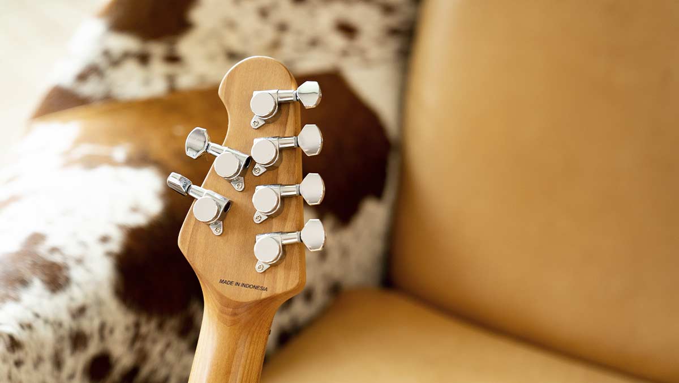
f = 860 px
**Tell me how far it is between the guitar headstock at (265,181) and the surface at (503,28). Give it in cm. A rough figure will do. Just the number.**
33

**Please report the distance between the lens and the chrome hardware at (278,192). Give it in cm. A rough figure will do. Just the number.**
54

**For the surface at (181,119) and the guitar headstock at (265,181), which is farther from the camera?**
surface at (181,119)

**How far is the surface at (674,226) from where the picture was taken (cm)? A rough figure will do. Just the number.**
70

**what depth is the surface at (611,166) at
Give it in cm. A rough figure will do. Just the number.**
73

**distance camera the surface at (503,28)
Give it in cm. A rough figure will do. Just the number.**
78

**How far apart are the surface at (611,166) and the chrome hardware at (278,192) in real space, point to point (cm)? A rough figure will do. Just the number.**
33

